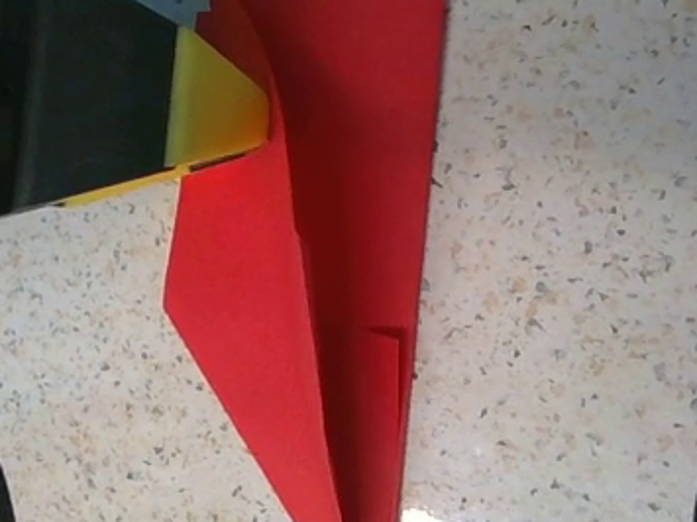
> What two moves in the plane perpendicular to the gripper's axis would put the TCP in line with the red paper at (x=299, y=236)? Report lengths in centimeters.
1.5 left, then 3.6 down
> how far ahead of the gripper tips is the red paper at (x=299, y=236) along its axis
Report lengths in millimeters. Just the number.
133
